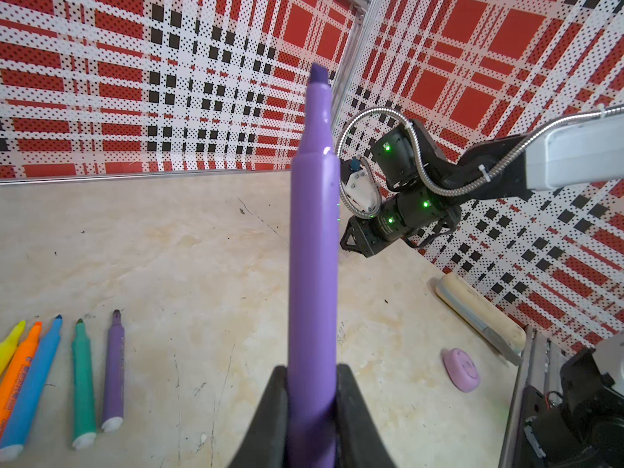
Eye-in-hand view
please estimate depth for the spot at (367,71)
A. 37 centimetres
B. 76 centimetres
B

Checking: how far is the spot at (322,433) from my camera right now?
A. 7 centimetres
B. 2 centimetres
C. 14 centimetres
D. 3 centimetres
A

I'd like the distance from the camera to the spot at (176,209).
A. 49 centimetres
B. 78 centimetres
A

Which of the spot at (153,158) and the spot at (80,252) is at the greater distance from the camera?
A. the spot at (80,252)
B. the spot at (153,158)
B

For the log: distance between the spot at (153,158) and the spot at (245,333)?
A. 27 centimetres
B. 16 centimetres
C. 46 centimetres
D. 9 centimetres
C

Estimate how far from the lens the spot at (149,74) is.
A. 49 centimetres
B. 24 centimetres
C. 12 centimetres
A

